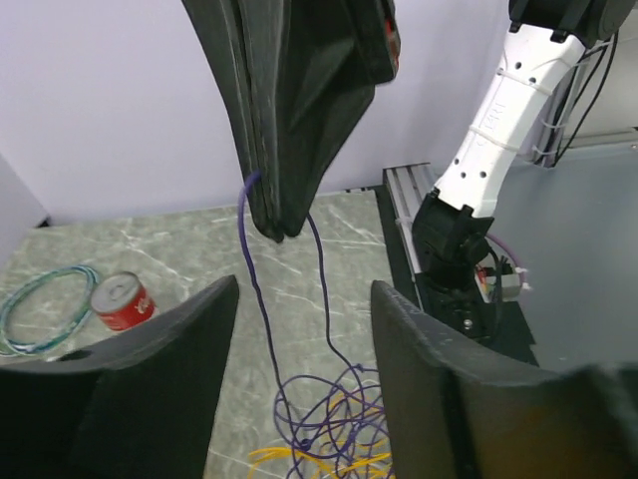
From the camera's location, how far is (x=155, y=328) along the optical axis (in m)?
0.093

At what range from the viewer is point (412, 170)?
2.516ft

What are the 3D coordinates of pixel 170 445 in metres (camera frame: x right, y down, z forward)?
(-0.033, 0.045, 0.086)

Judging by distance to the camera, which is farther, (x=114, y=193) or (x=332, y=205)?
(x=114, y=193)

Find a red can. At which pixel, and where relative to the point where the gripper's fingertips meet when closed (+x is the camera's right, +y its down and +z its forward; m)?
[120, 299], offset (-0.245, 0.056, 0.343)

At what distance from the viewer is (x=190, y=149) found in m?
0.730

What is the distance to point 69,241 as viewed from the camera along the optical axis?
2.449 ft

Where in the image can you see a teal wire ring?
(40, 309)

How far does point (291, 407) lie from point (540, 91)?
1.438ft

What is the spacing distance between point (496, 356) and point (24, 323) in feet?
2.421

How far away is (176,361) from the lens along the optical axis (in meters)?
0.089

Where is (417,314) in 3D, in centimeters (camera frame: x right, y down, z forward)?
(2.7, 2.0, 10.6)

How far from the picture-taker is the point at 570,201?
65.1cm

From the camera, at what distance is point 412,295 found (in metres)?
0.563

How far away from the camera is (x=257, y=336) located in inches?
21.40

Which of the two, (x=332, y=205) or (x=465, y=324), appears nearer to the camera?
(x=465, y=324)

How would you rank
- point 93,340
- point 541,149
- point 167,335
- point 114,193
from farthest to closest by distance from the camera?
point 114,193, point 541,149, point 93,340, point 167,335

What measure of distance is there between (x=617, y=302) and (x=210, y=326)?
1.895 feet

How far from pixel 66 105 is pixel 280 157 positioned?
0.713 meters
